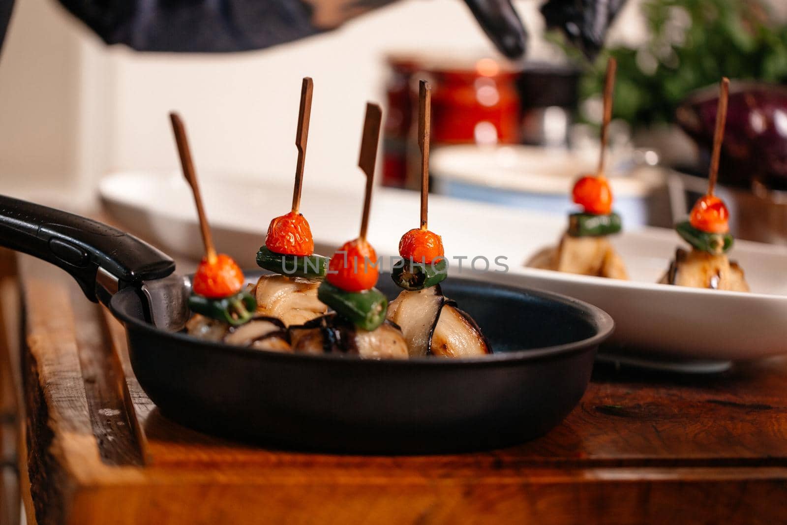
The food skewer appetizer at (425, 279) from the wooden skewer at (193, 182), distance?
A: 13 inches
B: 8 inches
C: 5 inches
C
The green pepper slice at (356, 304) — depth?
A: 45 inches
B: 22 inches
B
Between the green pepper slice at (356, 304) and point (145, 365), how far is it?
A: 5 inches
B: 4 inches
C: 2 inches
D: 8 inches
B
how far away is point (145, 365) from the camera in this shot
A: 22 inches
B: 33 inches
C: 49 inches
A
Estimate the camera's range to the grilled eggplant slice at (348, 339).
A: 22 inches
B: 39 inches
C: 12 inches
A
